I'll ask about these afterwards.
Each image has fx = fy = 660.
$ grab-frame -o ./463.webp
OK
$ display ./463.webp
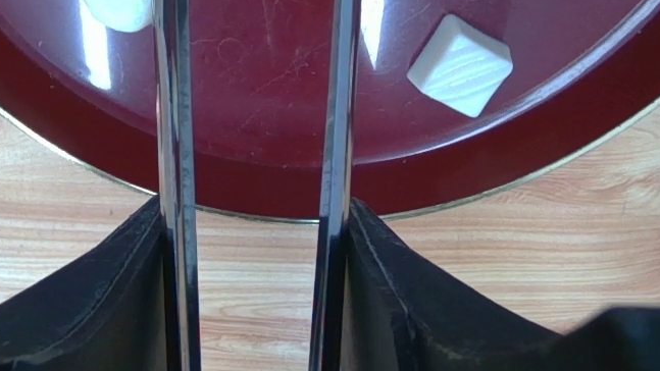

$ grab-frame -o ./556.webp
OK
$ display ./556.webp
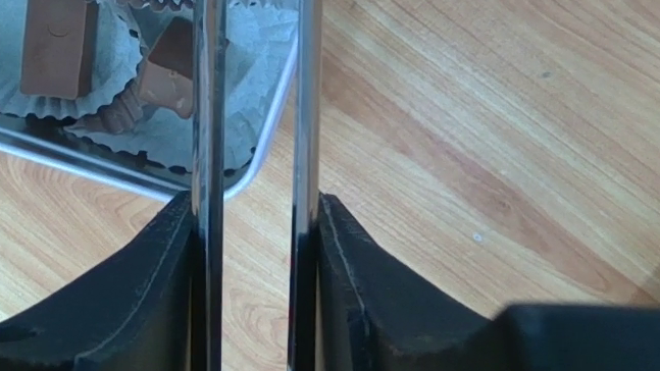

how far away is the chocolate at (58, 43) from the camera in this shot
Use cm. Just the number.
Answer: 20.7
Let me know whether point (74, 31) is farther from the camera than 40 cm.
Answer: nope
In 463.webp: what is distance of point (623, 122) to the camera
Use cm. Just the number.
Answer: 22.5
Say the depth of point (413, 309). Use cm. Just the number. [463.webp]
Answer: 8.3
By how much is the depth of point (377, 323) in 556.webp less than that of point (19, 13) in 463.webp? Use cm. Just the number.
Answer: 14.4
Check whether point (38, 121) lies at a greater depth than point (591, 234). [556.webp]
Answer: nope
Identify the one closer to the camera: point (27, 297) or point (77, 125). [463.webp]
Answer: point (27, 297)
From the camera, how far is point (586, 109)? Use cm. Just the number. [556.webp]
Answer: 23.7
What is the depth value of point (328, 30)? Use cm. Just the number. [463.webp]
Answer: 22.9
